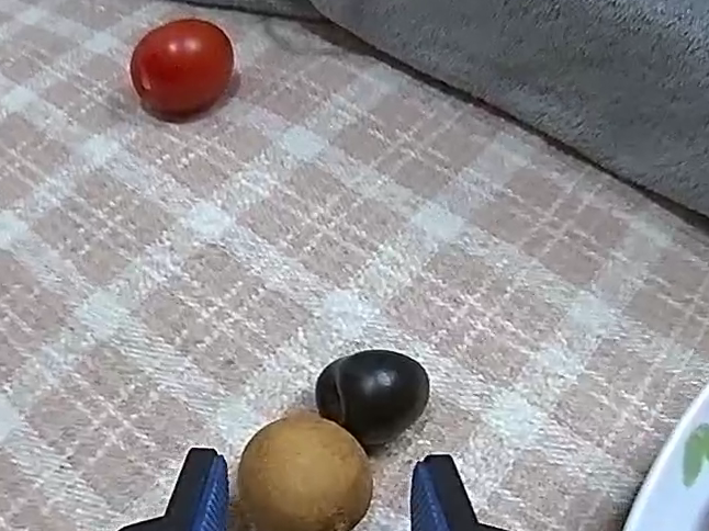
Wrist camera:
Relative to the camera, the brown fruit at (303, 467) sits at a depth of 0.124 m.
The camera's distance to the red tomato at (181, 66) comes out to 0.196 m.
Width-wise, the brown fruit at (303, 467) comes in at 0.027 m.
